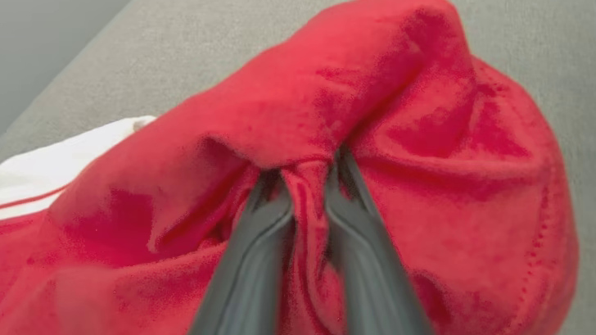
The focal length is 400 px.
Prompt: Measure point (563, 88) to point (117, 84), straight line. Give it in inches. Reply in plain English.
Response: Roughly 13.8 inches in a straight line.

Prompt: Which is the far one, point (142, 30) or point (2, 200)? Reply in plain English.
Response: Point (142, 30), it's more distant.

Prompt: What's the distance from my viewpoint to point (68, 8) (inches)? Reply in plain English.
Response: 21.1 inches.

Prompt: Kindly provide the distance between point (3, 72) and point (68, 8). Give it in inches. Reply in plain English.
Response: Looks like 4.9 inches.

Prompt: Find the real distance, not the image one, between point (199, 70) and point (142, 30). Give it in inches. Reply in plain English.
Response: Around 5.0 inches.

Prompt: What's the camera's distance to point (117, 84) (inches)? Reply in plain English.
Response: That's 13.6 inches.

